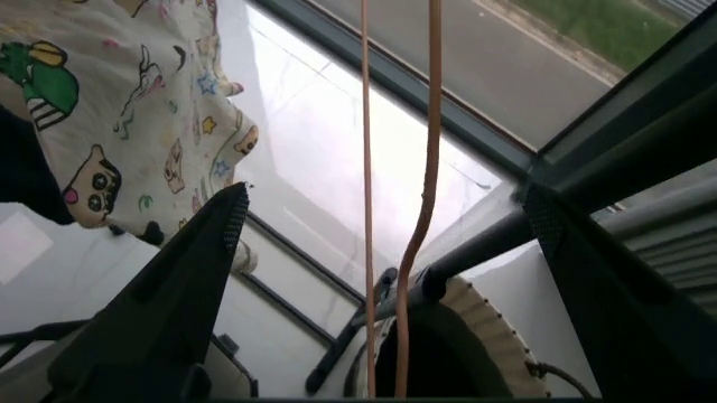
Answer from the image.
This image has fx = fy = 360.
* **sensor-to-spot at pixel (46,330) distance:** 942 mm
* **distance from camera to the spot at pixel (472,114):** 1233 mm
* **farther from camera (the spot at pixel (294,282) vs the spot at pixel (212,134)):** the spot at pixel (294,282)
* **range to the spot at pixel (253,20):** 1341 mm
